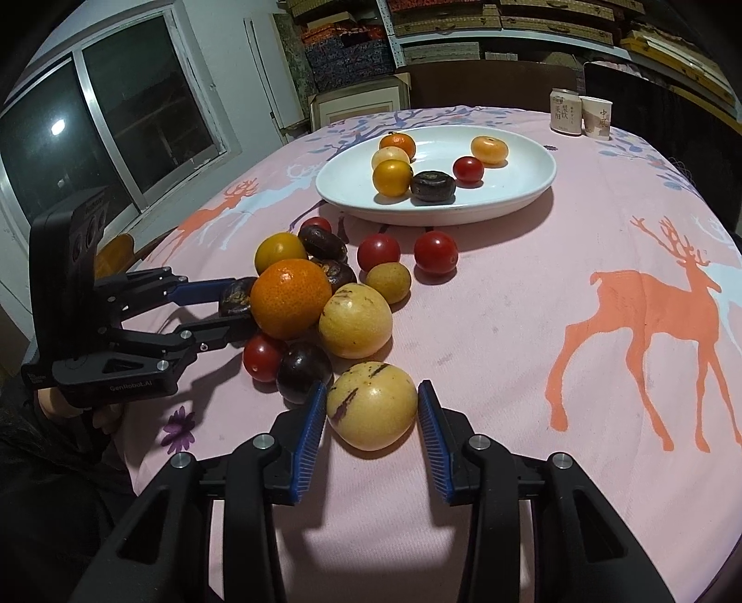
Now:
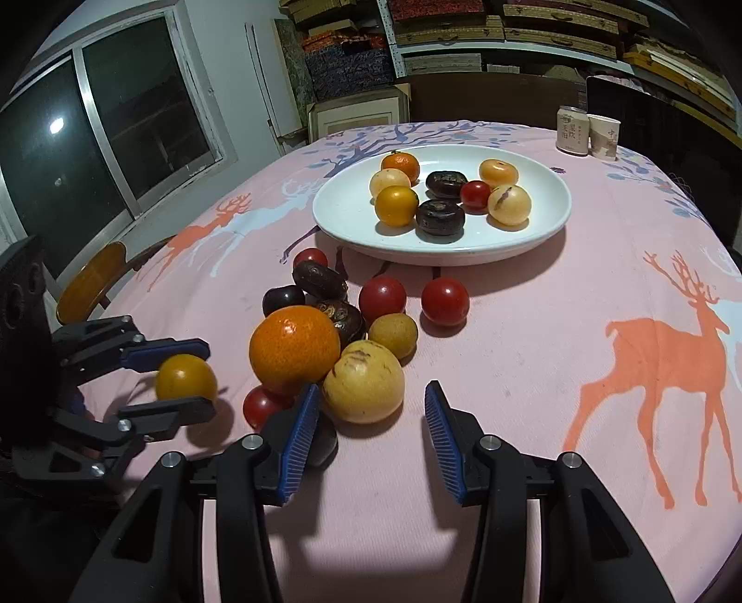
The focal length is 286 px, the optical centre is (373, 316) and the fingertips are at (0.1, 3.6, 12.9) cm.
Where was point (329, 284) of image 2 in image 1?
[329, 246]
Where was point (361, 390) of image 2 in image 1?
[347, 321]
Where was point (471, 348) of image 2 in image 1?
[460, 292]
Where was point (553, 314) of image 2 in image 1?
[539, 265]
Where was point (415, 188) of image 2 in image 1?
[411, 164]
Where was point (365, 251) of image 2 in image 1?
[364, 215]
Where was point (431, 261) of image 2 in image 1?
[424, 221]
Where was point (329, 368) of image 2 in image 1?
[322, 309]
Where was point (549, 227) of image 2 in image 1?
[534, 188]
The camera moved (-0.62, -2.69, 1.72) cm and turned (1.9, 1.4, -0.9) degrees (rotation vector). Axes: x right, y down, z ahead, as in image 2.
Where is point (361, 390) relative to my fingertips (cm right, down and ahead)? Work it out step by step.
In image 1: (347, 321)
Lens distortion: small
With the camera's turn undone = (347, 321) rotated by (-1.9, -1.4, 0.9) degrees = (340, 330)
Shift in y = 330 - 390 = -60 px
Pixels from centre = 330 - 316 = 14 px
Depth = (focal length · move down - pixels from centre · move ahead) / shift = (286 · (-2.69) - 14 · 1.72) / (-60) = (-769.34 - 24.08) / (-60) = -793.42 / (-60) = 13.2 cm
Right of the camera = (x - centre x) · depth / focal length = (361 - 373) · 13.2 / 286 = -0.6 cm
Down from the camera = (y - centre y) · depth / focal length = (390 - 316) · 13.2 / 286 = 3.4 cm
From the fingertips = (right, down, depth) - fingertips = (-0.6, 3.4, 13.2) - (0.1, 3.6, 12.9) = (-0.7, -0.2, 0.3) cm
Is that point where the fingertips would close? yes
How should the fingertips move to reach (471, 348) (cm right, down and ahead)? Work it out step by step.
In image 1: (460, 292)
Lens distortion: small
With the camera's turn undone = (460, 292) rotated by (-1.9, -1.4, 0.9) degrees = (453, 303)
Shift in y = 303 - 348 = -45 px
Pixels from centre = 303 - 316 = -13 px
Depth = (focal length · move down - pixels from centre · move ahead) / shift = (286 · (-2.69) - (-13) · 1.72) / (-45) = (-769.34 - (-22.36)) / (-45) = -746.98 / (-45) = 16.6 cm
Right of the camera ≈ 6.0 cm
Down from the camera ≈ 1.9 cm
From the fingertips = (right, down, depth) - fingertips = (6.0, 1.9, 16.6) - (0.1, 3.6, 12.9) = (5.9, -1.7, 3.7) cm
Is that point where the fingertips would close? no
